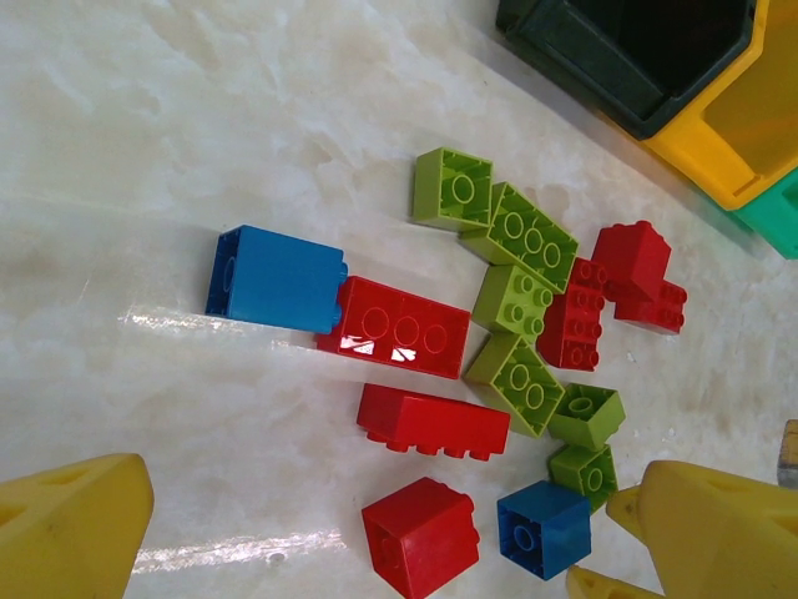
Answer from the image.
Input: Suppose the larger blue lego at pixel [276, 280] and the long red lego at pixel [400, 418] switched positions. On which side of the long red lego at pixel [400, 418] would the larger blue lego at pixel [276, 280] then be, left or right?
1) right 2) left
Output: 1
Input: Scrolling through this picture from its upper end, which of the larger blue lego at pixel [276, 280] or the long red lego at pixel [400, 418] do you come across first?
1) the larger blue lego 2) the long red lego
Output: 1
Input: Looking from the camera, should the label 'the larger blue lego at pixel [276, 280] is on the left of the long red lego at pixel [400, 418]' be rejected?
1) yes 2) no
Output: 2
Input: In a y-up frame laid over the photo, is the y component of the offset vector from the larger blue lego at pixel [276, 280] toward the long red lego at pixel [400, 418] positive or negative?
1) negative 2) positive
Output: 1
